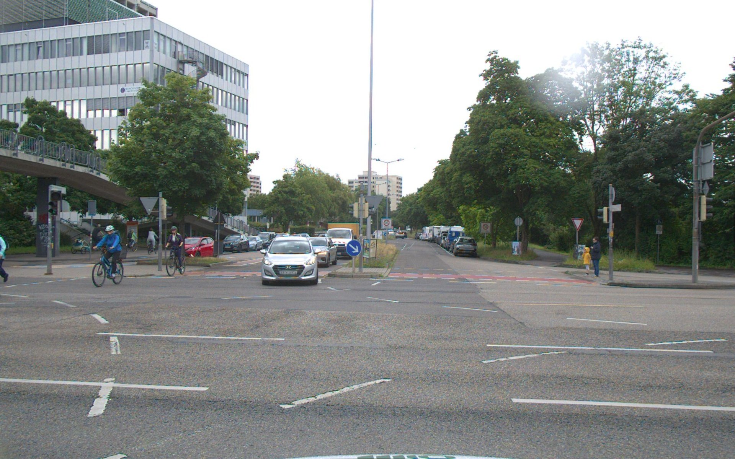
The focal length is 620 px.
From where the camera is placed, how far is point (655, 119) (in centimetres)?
3939

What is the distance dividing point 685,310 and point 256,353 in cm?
944

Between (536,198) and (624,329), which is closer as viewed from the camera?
(624,329)

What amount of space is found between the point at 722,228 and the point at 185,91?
34.1m

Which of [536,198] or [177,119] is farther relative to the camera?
[536,198]

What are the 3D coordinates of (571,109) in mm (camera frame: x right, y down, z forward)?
(14043, -7841, 43878)

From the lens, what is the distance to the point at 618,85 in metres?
40.9

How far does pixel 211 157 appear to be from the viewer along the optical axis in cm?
3014

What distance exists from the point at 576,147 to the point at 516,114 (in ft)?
15.6

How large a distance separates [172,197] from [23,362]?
25324mm

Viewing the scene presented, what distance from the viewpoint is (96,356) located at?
708 cm

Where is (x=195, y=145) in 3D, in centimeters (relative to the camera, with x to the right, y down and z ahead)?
(-840, -360, 2909)

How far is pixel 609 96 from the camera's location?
41.3 meters

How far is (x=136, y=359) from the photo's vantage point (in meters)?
6.95

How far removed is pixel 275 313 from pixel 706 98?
40.5 meters

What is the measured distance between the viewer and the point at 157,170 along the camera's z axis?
30.3 metres

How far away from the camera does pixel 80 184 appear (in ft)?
131

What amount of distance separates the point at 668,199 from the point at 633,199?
5544 millimetres

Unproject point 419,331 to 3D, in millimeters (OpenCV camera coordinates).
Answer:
(692, 1528, 9333)

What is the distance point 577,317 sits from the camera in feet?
37.1

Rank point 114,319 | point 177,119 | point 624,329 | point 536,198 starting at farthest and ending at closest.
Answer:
point 536,198, point 177,119, point 114,319, point 624,329

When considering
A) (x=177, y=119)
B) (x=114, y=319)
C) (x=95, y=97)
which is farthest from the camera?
(x=95, y=97)
